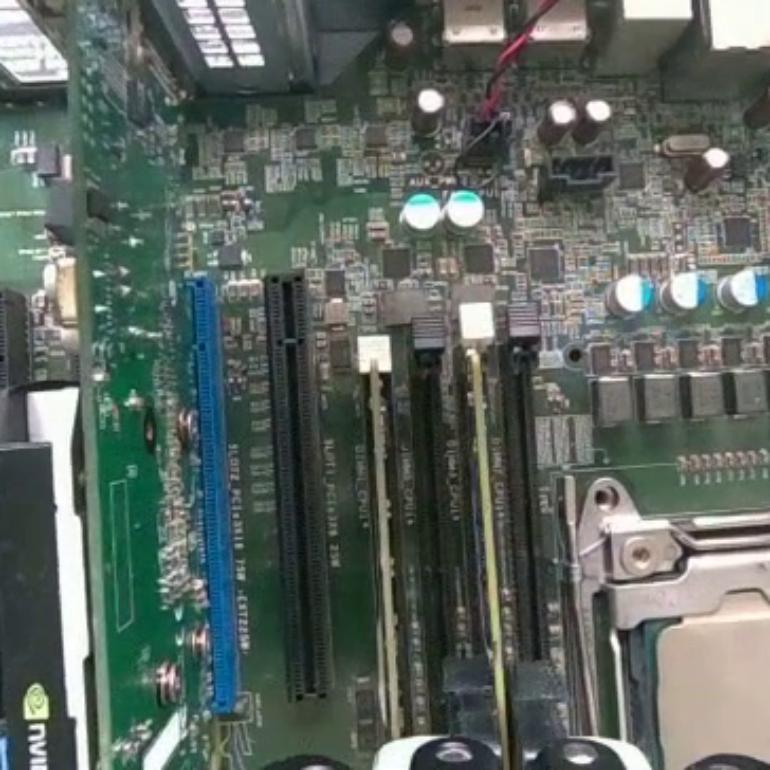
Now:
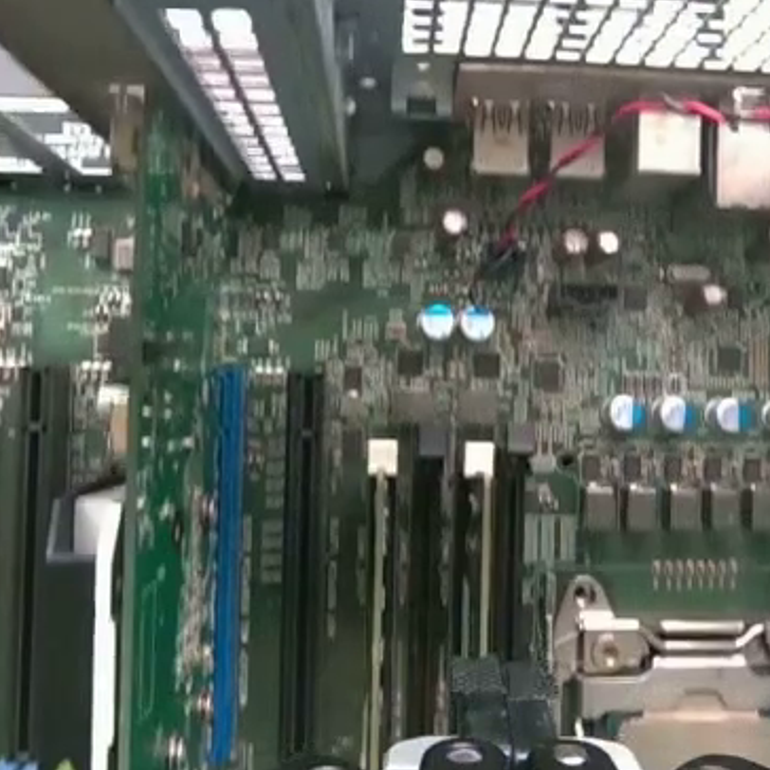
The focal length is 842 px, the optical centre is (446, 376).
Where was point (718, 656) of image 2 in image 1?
[757, 551]
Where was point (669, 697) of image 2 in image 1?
[709, 598]
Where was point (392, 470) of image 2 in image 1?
[386, 369]
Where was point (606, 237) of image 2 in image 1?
[595, 106]
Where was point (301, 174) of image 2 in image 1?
[260, 56]
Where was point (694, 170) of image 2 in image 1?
[685, 14]
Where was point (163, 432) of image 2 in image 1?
[122, 313]
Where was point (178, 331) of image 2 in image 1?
[132, 203]
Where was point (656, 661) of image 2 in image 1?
[692, 561]
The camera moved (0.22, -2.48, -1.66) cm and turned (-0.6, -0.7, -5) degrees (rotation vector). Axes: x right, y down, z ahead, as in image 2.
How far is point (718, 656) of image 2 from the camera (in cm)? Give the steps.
In image 1: (757, 551)
Lens distortion: small
Without the rotation = (757, 551) rotated by (0.6, 0.7, 5) degrees = (752, 570)
Shift in y = 570 − 656 = -86 px
Pixels from centre = 570 − 376 = 194 px
Depth = (focal length × move down − pixels from centre × move ahead) / shift = (842 × (-2.48) − 194 × (-1.66)) / (-86) = (-2088.16 − (-322.04)) / (-86) = -1766.12 / (-86) = 20.5 cm
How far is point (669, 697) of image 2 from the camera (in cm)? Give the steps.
In image 1: (709, 598)
Lens distortion: small
Without the rotation = (709, 598) rotated by (0.6, 0.7, 5) degrees = (700, 612)
Shift in y = 612 − 697 = -85 px
Pixels from centre = 612 − 376 = 236 px
Depth = (focal length × move down − pixels from centre × move ahead) / shift = (842 × (-2.48) − 236 × (-1.66)) / (-85) = (-2088.16 − (-391.76)) / (-85) = -1696.4 / (-85) = 20.0 cm
